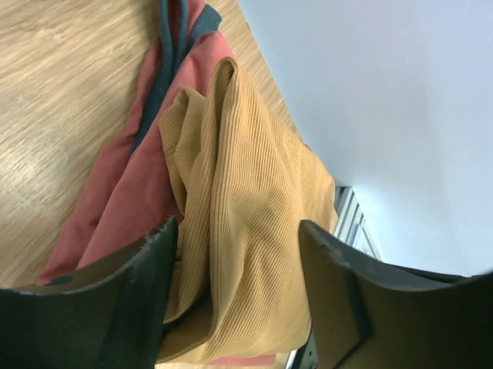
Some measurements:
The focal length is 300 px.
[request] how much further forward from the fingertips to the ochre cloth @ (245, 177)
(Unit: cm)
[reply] 1.6 cm
